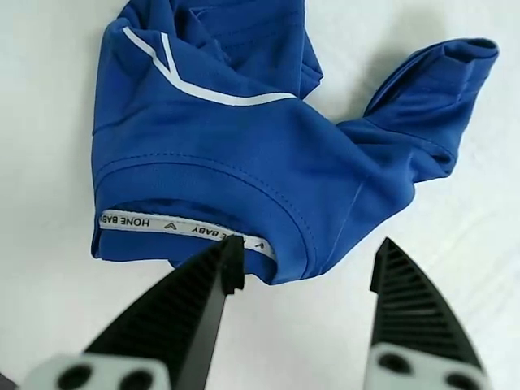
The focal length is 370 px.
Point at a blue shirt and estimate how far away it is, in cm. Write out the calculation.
Location: (244, 155)
Edge pixels: (94, 114), (453, 167)
Span in the image = √((453 - 94)² + (167 - 114)²) = 363 px
Actual span ≈ 17.9 cm
Depth = focal length × actual span / span in the image = 370 × 17.9 / 363 = 18.2 cm
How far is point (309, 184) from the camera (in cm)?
17.7
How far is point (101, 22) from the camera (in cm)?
20.6
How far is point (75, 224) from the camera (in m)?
0.229
